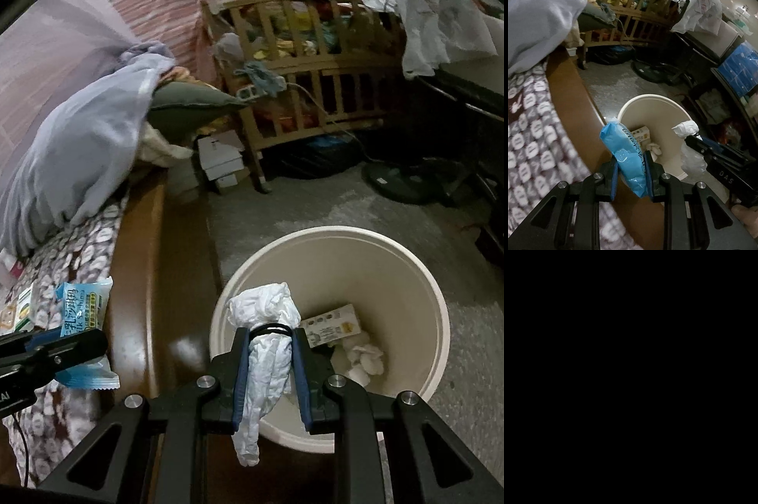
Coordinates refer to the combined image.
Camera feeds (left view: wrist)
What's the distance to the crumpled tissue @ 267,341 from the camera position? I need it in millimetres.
Approximately 104 millimeters.
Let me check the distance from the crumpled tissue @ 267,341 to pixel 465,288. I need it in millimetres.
Approximately 755 millimeters.
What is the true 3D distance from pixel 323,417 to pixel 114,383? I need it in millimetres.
Approximately 130 millimeters.
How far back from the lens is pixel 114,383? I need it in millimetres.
Approximately 117 millimeters.
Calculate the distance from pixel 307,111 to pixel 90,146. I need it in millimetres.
Approximately 799 millimeters.
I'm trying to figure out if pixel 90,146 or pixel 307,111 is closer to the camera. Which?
Pixel 90,146.
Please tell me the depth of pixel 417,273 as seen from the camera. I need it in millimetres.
Approximately 230 millimeters.
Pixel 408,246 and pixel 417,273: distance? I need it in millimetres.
Approximately 540 millimeters.
